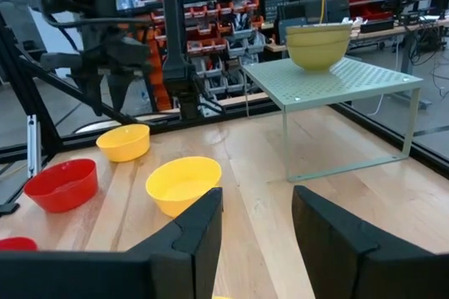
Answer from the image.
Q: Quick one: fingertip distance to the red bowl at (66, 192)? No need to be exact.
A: 17 in
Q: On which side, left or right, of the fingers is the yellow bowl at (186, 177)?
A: left
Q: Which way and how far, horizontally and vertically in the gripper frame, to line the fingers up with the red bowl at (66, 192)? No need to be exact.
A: 11 in left and 6 in down
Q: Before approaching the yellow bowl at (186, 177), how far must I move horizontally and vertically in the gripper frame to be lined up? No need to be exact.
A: 3 in left and 6 in down
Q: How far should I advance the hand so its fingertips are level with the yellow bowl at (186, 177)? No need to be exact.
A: 13 in
